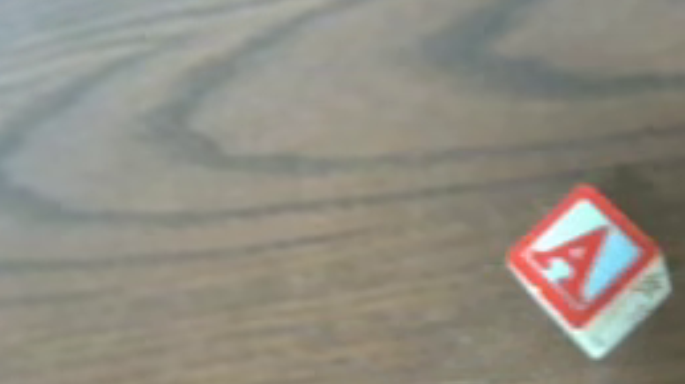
Q: distance from camera to the point at (128, 303)?
(a) 309 millimeters
(b) 2997 millimeters
(c) 659 millimeters
(d) 1405 millimeters
A: (a)
Q: ok so the point at (40, 199) and the point at (583, 274), which one is further away from the camera in this shot
(a) the point at (583, 274)
(b) the point at (40, 199)
A: (b)
Q: Work out whether the point at (575, 303) or the point at (392, 35) is the more distant one.
(a) the point at (392, 35)
(b) the point at (575, 303)
A: (a)
Q: Depth of the point at (392, 80) from the viewer?
(a) 550 millimeters
(b) 301 millimeters
A: (b)
Q: How far away does the point at (567, 295) sit from the point where this was shot?
(a) 117 millimeters
(b) 212 millimeters
A: (b)
